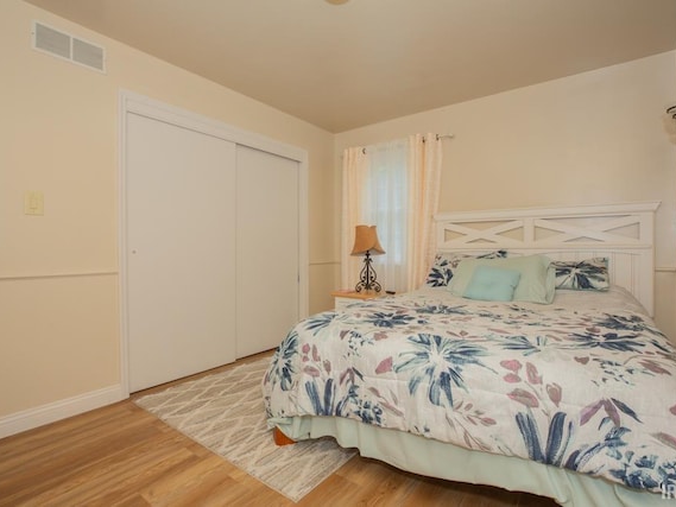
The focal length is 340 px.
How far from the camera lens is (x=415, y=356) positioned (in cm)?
136

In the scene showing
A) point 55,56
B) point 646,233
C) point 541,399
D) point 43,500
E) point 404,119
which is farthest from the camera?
point 404,119

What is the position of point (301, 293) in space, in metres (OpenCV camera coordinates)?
(-0.41, 0.45, 3.84)

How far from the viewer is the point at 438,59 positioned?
258cm

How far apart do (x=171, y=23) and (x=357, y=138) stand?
2.32m

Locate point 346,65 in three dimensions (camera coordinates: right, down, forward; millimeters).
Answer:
(64, -1454, 2666)

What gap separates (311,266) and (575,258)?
8.27 feet

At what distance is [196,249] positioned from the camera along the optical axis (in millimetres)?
2847

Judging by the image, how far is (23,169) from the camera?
198cm

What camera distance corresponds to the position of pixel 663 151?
253cm

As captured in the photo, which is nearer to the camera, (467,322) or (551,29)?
(467,322)

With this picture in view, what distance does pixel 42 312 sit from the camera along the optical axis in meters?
2.04

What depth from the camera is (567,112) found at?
286 centimetres

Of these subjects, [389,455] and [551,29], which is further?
[551,29]

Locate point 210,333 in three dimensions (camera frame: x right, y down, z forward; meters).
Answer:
(-1.09, 0.68, 2.95)

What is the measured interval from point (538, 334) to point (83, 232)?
2630mm

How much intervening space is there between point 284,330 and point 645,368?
10.1 feet

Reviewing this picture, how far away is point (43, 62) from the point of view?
2.05m

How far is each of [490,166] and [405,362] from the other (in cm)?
252

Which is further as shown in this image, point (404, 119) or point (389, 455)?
point (404, 119)

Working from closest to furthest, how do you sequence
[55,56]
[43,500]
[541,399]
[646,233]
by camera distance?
[541,399], [43,500], [55,56], [646,233]

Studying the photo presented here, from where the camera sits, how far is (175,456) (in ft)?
5.61

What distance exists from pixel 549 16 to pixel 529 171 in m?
1.26
